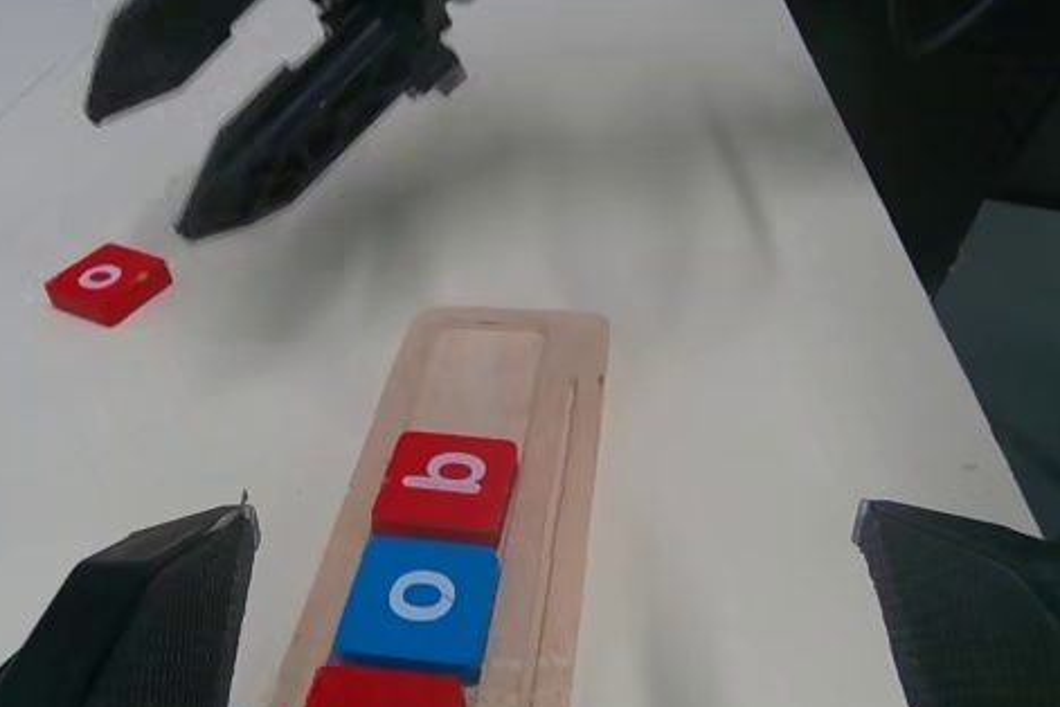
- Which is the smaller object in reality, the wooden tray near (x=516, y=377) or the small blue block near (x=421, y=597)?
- the small blue block
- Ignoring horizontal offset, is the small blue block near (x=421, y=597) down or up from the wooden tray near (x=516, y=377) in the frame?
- down
